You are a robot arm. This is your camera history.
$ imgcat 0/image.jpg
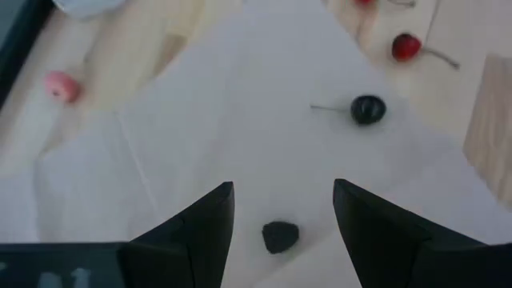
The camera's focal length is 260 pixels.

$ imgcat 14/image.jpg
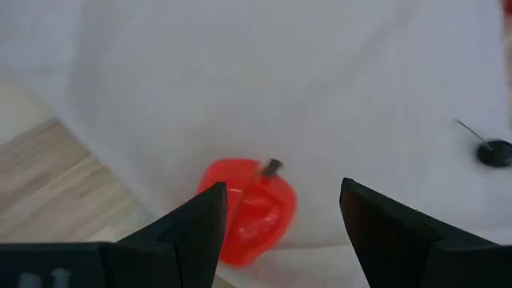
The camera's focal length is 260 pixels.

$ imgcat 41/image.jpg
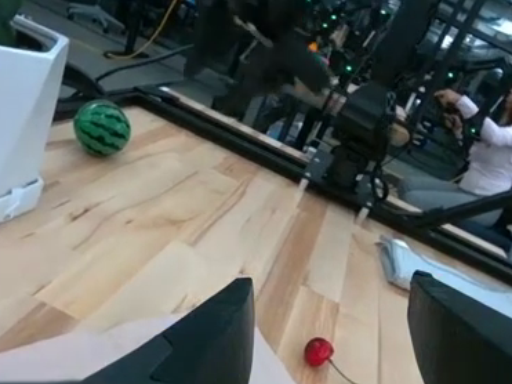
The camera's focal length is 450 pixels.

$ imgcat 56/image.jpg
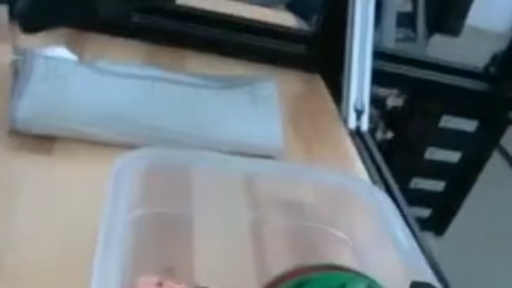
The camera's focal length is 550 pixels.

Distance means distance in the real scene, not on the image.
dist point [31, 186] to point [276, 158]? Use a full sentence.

Measured point to point, point [31, 186] and point [276, 158] are 174 mm apart.

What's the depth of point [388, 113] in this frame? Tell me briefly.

The picture puts point [388, 113] at a depth of 596 mm.

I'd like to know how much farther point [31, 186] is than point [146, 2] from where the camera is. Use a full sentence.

Subtracting the depth of point [146, 2] from that of point [31, 186] gives 66 mm.

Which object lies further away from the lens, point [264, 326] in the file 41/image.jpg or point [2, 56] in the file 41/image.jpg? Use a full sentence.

Between point [264, 326] in the file 41/image.jpg and point [2, 56] in the file 41/image.jpg, the object deeper in the scene is point [264, 326] in the file 41/image.jpg.

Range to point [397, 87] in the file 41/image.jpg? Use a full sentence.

Relative to the camera, point [397, 87] in the file 41/image.jpg sits at a depth of 664 mm.

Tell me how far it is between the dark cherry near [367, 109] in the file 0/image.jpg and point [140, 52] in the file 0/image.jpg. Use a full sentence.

Point [140, 52] in the file 0/image.jpg lies at a distance from the dark cherry near [367, 109] in the file 0/image.jpg of about 249 mm.

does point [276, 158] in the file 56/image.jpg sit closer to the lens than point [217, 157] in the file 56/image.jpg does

No

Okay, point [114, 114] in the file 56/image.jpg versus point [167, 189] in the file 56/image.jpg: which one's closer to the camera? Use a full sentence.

In the comparison between point [114, 114] in the file 56/image.jpg and point [167, 189] in the file 56/image.jpg, the closer to the camera is point [167, 189] in the file 56/image.jpg.

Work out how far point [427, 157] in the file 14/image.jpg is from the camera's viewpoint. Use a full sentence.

From where the picture was taken, point [427, 157] in the file 14/image.jpg is about 215 mm away.

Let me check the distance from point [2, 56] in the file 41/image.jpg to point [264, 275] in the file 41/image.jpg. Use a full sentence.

Taking depth into account, point [2, 56] in the file 41/image.jpg and point [264, 275] in the file 41/image.jpg are 281 mm apart.

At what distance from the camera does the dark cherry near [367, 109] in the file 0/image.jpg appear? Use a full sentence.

The distance between the camera and the dark cherry near [367, 109] in the file 0/image.jpg comes out to 193 mm.

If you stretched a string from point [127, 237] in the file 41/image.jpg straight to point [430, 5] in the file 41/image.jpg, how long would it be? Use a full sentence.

The estimated distance from point [430, 5] in the file 41/image.jpg to point [127, 237] in the file 41/image.jpg is 510 mm.

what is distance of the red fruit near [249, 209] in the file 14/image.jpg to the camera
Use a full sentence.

The scene depth at the red fruit near [249, 209] in the file 14/image.jpg is 143 mm.

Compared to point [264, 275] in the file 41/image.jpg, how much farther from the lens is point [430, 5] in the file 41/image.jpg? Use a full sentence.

Seen from the camera, point [430, 5] in the file 41/image.jpg lies further off than point [264, 275] in the file 41/image.jpg by about 169 mm.

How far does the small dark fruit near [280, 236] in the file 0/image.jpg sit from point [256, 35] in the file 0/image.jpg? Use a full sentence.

From point [256, 35] in the file 0/image.jpg to the small dark fruit near [280, 236] in the file 0/image.jpg it is 187 mm.

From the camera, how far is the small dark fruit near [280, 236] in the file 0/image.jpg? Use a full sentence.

Measured from the camera, the small dark fruit near [280, 236] in the file 0/image.jpg is 194 mm away.

